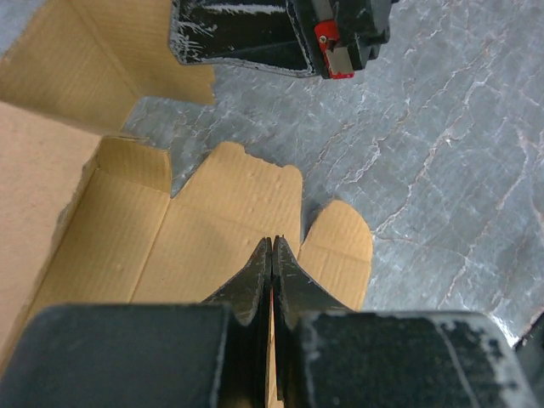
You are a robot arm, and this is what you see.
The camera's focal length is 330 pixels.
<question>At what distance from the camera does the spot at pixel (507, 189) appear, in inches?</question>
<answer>11 inches</answer>
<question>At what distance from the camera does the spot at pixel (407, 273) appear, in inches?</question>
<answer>9 inches</answer>
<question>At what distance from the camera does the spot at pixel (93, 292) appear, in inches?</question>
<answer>8 inches</answer>
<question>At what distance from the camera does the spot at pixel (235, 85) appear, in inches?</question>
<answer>9 inches</answer>
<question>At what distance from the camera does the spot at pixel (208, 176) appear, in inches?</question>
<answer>9 inches</answer>
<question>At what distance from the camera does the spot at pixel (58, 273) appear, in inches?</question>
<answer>8 inches</answer>
